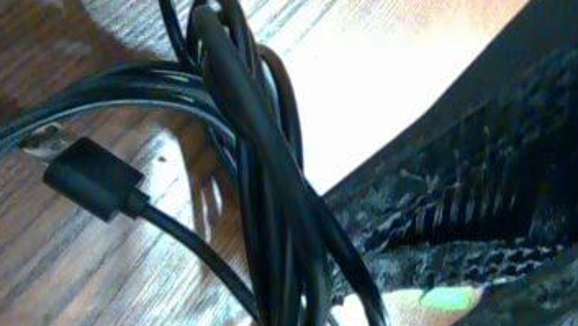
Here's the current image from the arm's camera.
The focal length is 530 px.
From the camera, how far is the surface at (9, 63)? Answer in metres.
0.116
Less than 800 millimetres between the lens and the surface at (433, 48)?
Yes.
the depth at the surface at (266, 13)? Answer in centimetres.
18.6
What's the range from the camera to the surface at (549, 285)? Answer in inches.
2.6
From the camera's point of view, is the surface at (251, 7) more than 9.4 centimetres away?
Yes.
